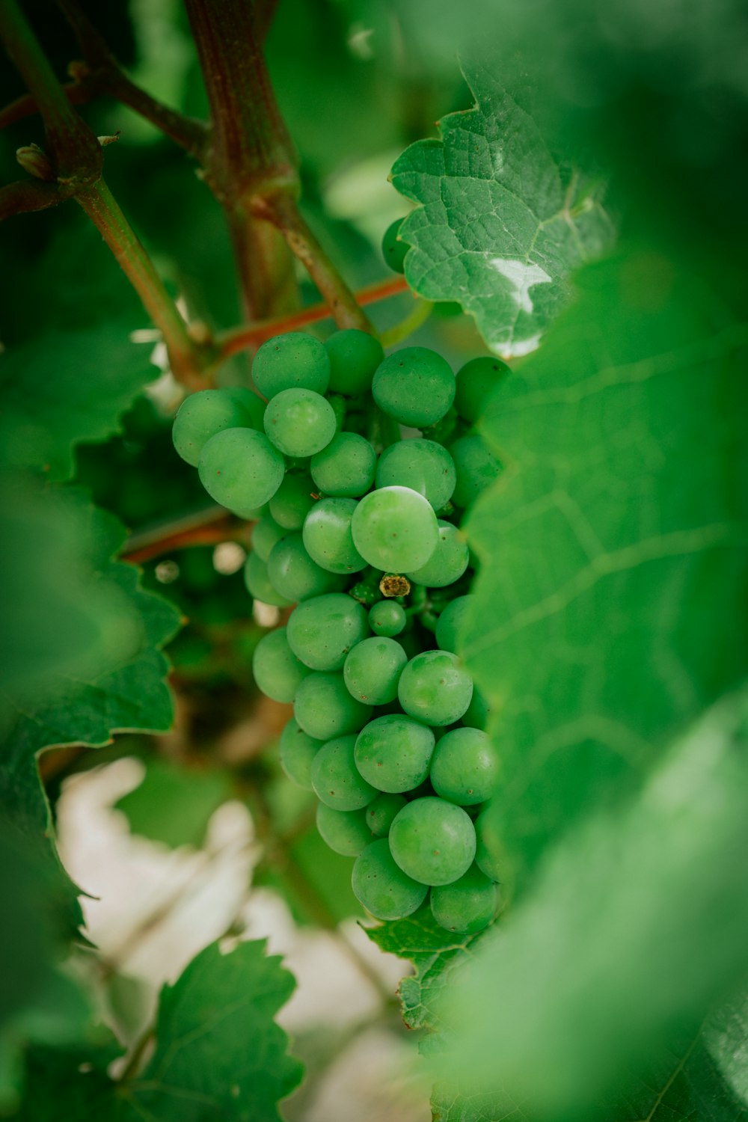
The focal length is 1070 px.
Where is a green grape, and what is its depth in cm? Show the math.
Position in the image: (240, 469)
Edge pixels: (203, 446), (275, 491)
Size in pixels = sqrt((275 - 203)**2 + (491 - 446)**2) = 85 px
Actual size ~ 1.4 cm
Distance = focal length * actual size / size in pixels = 1070 * 1.4 / 85 = 17.6 cm
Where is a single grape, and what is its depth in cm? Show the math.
Position in the image: (433, 841)
Edge pixels: (402, 808), (464, 873)
Size in pixels = sqrt((464 - 402)**2 + (873 - 808)**2) = 90 px
Actual size ~ 1.5 cm
Distance = focal length * actual size / size in pixels = 1070 * 1.5 / 90 = 17.8 cm
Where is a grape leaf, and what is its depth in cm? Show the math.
Position in the image: (497, 219)
Edge pixels: (465, 69), (528, 349)
Size in pixels = sqrt((528 - 465)**2 + (349 - 69)**2) = 287 px
Actual size ~ 5.1 cm
Distance = focal length * actual size / size in pixels = 1070 * 5.1 / 287 = 19.0 cm
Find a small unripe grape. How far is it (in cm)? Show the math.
Position in the image: (414, 386)
Edge pixels: (373, 376), (453, 396)
Size in pixels = sqrt((453 - 373)**2 + (396 - 376)**2) = 82 px
Actual size ~ 1.4 cm
Distance = focal length * actual size / size in pixels = 1070 * 1.4 / 82 = 18.3 cm
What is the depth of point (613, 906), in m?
0.12
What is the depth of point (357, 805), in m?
0.19
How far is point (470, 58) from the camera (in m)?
0.19
